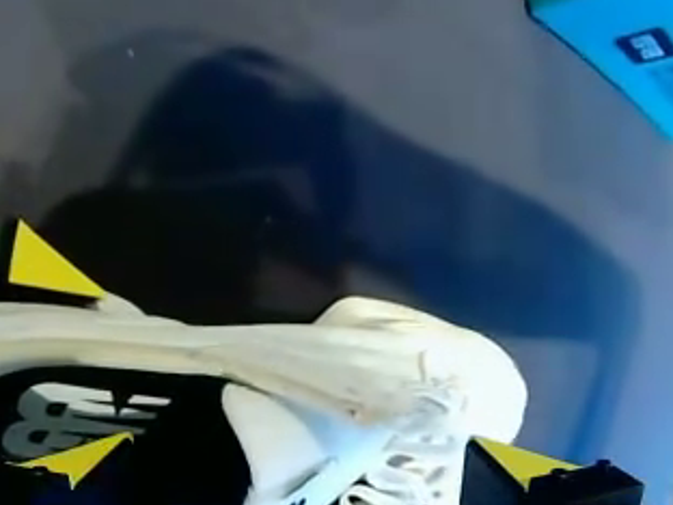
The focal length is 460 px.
distance camera the tongue located at [259, 503]
In cm, please. Number only.
8.2
distance camera the point at [538, 48]
In cm, please. Number only.
32.9
distance camera the point at [18, 260]
In cm, please. Number only.
11.6
distance camera the point at [495, 16]
In cm, please. Number only.
30.1
